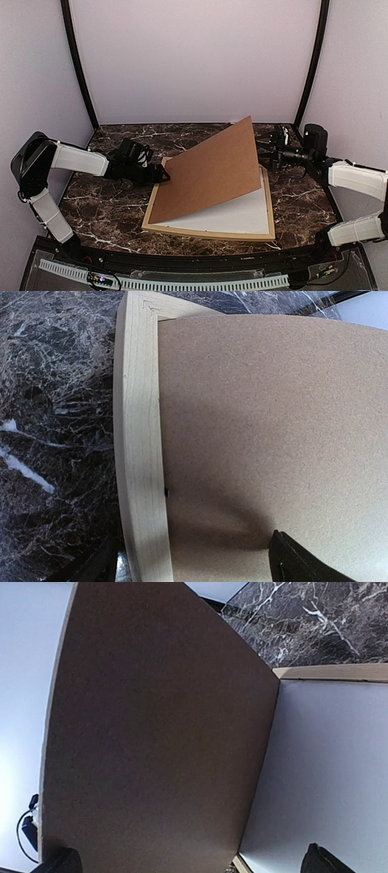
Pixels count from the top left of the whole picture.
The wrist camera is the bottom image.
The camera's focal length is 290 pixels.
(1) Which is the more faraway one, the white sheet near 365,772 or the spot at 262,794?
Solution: The spot at 262,794 is more distant.
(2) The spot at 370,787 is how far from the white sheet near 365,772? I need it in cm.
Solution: My estimate is 1.7 cm.
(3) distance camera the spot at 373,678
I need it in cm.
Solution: Maybe 25.3 cm.
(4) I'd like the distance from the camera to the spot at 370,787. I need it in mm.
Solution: About 244 mm.
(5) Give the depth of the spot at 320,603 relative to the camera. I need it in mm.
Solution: 381 mm.
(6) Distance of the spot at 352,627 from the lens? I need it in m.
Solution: That's 0.311 m.
